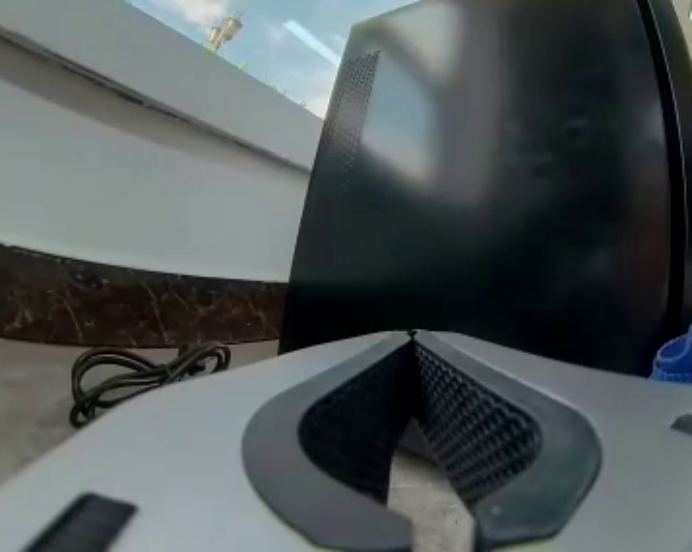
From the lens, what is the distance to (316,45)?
0.802m

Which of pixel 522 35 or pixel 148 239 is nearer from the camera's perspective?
pixel 522 35

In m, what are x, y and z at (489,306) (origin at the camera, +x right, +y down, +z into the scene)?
(0.106, 0.027, 0.208)

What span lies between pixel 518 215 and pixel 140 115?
43.0 cm

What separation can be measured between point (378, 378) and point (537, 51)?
26.7 cm

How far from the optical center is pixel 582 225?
158mm

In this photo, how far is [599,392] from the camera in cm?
6.0

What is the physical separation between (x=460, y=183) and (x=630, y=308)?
15.8 cm

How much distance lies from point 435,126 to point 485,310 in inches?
6.54

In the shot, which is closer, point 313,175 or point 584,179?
point 584,179

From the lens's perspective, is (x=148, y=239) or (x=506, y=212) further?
(x=148, y=239)

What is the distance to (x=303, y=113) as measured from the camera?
43.3 cm

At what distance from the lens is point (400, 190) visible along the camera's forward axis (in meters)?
0.256

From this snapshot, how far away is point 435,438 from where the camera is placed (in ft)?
0.343

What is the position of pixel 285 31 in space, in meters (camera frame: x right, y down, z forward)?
(-0.222, -0.721, 0.704)

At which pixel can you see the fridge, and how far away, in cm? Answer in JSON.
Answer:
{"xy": [510, 165], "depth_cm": 18.9}

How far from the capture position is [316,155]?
0.332 metres

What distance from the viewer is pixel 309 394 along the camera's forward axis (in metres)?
0.080
